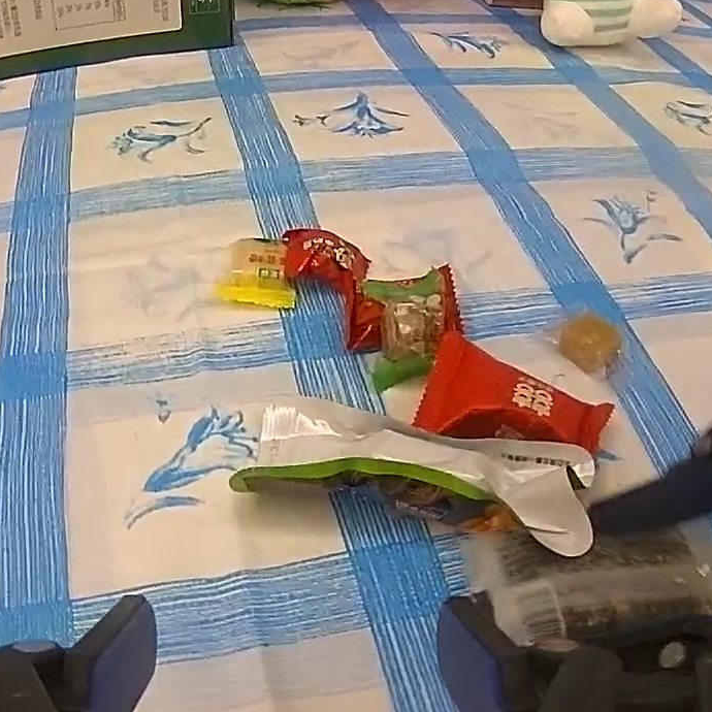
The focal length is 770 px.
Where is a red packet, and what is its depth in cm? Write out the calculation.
Position in the image: (472, 398)
Endpoints: (429, 377), (599, 436)
Span in pixels = √((599 - 429)² + (436 - 377)²) = 180 px
Real span ≈ 6.3 cm
Depth = focal length × real span / span in pixels = 770 × 6.3 / 180 = 26.9 cm
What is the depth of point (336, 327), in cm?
30.7
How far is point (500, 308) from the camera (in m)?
0.318
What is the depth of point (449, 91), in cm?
44.4
